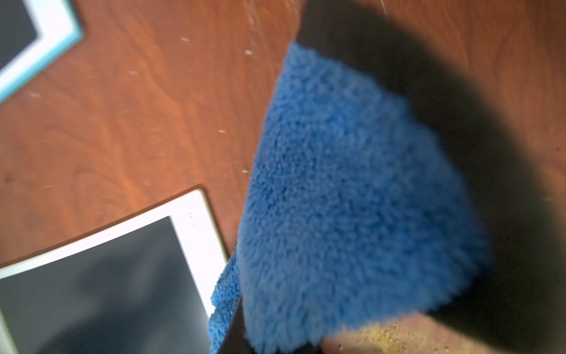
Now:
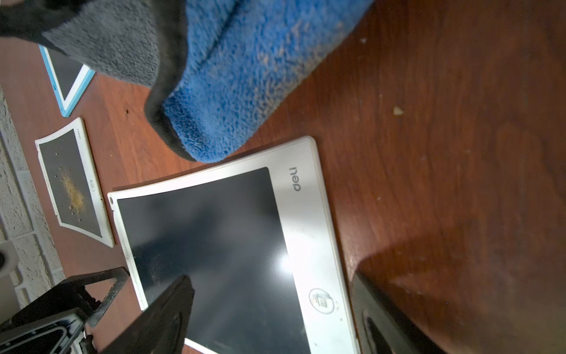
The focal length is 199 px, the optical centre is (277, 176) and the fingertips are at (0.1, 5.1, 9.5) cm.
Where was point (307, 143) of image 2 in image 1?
[198, 192]
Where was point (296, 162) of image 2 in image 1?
[190, 206]
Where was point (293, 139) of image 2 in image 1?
[187, 192]
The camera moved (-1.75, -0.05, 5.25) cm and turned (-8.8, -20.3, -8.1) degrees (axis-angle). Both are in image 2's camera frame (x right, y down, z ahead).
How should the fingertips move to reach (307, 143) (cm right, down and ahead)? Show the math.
Match in image 1: (198, 192)
Lens distortion: small
With the camera's turn undone = (198, 192) rotated by (8.8, 20.3, 8.1) degrees = (273, 155)
Disparity in x = 273 − 307 = -34 px
Pixels from centre = 273 − 277 = -4 px
Depth = (focal length × move right − pixels from centre × move ahead) / disparity = (199 × (-1.75) − (-4) × 5.25) / (-34) = (-348.25 − (-21)) / (-34) = -327.25 / (-34) = 9.6 cm
Right of the camera = (x − centre x) × depth / focal length = (307 − 277) × 9.6 / 199 = 1.4 cm
Down from the camera = (y − centre y) × depth / focal length = (143 − 176) × 9.6 / 199 = -1.6 cm
From the fingertips = (right, down, depth) − fingertips = (1.4, -1.6, 9.6) − (0.1, 5.1, 9.5) = (1.3, -6.7, 0.1) cm
Between the fingers? no
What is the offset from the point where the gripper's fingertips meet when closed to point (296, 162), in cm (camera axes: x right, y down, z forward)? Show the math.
Match in image 1: (190, 206)
Lens distortion: small
With the camera's turn undone = (190, 206) rotated by (8.8, 20.3, 8.1) degrees = (265, 167)
Disparity in x = 265 − 296 = -31 px
Pixels from centre = 265 − 277 = -12 px
Depth = (focal length × move right − pixels from centre × move ahead) / disparity = (199 × (-1.75) − (-12) × 5.25) / (-31) = (-348.25 − (-63)) / (-31) = -285.25 / (-31) = 9.2 cm
Right of the camera = (x − centre x) × depth / focal length = (296 − 277) × 9.2 / 199 = 0.9 cm
Down from the camera = (y − centre y) × depth / focal length = (162 − 176) × 9.2 / 199 = -0.6 cm
From the fingertips = (right, down, depth) − fingertips = (0.9, -0.6, 9.2) − (0.1, 5.1, 9.5) = (0.8, -5.7, -0.3) cm
Between the fingers? no
